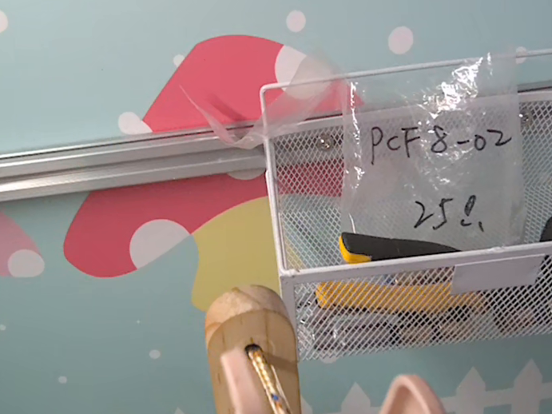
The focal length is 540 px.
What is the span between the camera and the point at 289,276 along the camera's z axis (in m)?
0.308

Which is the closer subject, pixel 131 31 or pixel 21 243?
pixel 131 31

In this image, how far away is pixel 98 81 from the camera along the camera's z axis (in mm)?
409

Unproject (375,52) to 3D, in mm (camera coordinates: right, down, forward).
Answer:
(79, -116, 423)

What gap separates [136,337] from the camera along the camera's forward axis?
50.9 cm

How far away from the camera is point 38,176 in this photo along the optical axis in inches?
16.48

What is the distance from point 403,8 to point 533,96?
11.7 cm

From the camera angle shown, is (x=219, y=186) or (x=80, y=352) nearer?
(x=219, y=186)

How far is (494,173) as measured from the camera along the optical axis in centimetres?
37.2

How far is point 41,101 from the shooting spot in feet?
1.346

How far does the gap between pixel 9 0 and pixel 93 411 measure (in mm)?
366

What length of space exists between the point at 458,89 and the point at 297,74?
121 millimetres

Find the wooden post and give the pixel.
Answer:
(235, 319)

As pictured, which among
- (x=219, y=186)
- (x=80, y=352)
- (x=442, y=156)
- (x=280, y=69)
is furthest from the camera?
(x=80, y=352)

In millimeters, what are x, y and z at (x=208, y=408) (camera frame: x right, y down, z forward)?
(-70, 187, 552)

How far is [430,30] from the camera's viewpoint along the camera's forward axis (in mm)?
421

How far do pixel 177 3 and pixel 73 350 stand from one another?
31.4cm

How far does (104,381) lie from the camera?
1.727ft
